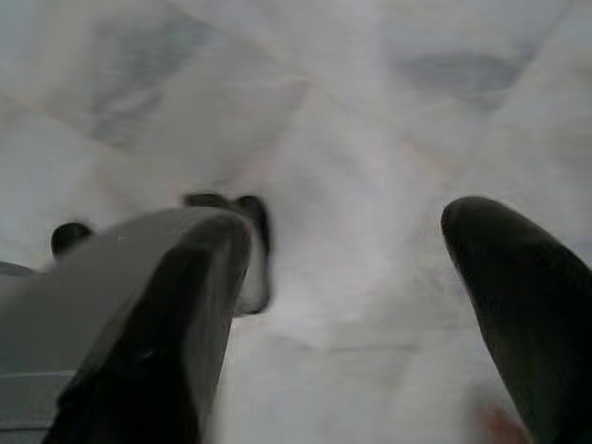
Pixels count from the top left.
Pixel (477,212) lies at roughly 9.2 cm from the camera.
The depth at pixel (505,99) is 63.0 cm.
Of pixel (533,278) and pixel (289,220), the more remote from the camera is pixel (289,220).
The camera sees pixel (302,370) at a depth of 66.7 cm.
